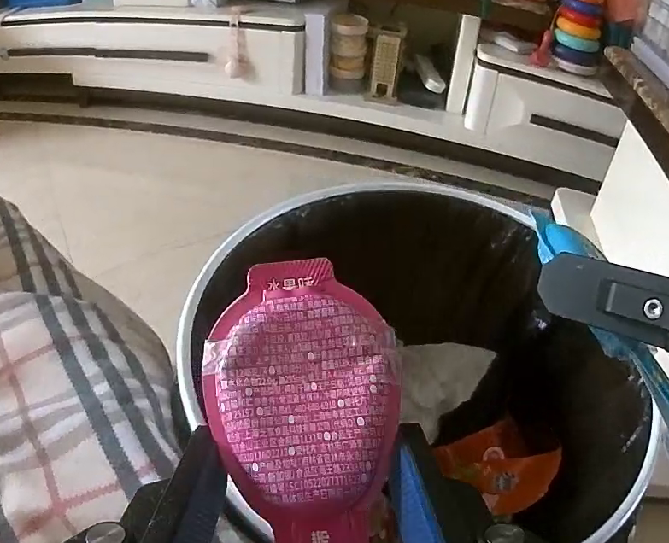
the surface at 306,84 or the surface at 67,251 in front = the surface at 67,251
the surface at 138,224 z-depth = 106.2 cm
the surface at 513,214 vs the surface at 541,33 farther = the surface at 541,33
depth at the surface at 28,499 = 14.5 cm
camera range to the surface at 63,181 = 116.0 cm
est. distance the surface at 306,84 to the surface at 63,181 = 64.7 cm
